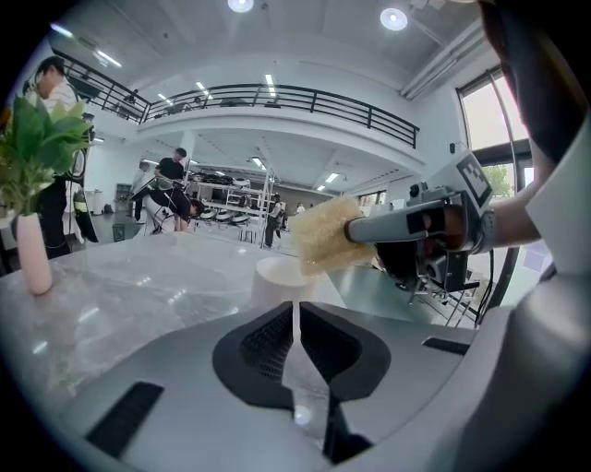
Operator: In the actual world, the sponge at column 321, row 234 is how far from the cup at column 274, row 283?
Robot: 0.07 m
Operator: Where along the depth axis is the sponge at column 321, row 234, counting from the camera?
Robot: 0.15 m
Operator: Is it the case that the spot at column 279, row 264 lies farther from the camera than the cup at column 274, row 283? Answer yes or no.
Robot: yes
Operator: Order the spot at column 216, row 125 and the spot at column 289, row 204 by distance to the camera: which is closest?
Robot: the spot at column 216, row 125
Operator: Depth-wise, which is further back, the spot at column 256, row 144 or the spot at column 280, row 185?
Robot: the spot at column 280, row 185
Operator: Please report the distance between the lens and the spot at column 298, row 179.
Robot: 4.04 m
